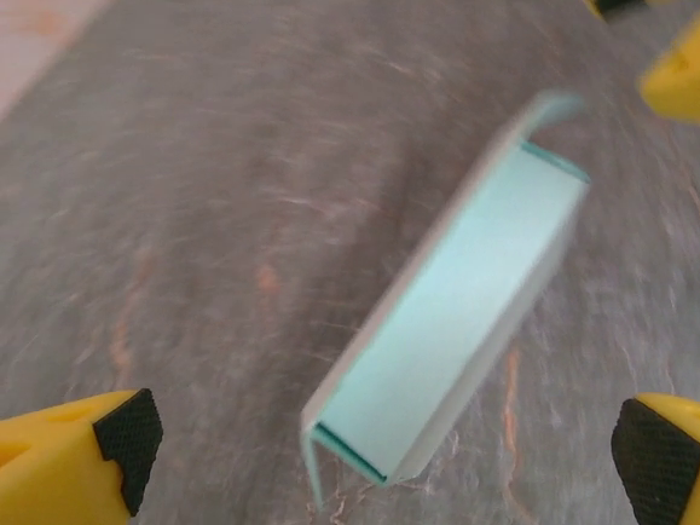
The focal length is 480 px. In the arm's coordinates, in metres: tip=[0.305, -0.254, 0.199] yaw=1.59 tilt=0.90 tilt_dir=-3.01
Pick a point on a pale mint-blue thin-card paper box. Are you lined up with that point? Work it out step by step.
Pale mint-blue thin-card paper box: pixel (385, 407)
Where the gripper would land if lowered vertically: (427, 434)
Offset right in the picture ≈ -0.016 m
Offset up in the picture ≈ 0.009 m
Picture right, in the arm's axes = (cos(yaw), sin(yaw)) = (cos(1.59), sin(1.59)) = (-0.019, 1.000)
Picture up, in the arm's axes = (-sin(yaw), cos(yaw)) = (-1.000, -0.019)
Move = offset right * picture right + offset up * picture up = -0.016 * (-0.019, 1.000) + 0.009 * (-1.000, -0.019) = (-0.009, -0.016) m
Goal = tip + move = (0.305, -0.254) + (-0.009, -0.016) = (0.296, -0.270) m
Length of the move = sqrt((-0.009)^2 + (-0.016)^2) = 0.018 m
Lined up (within 0.02 m)? 0.018 < 0.02, so yes
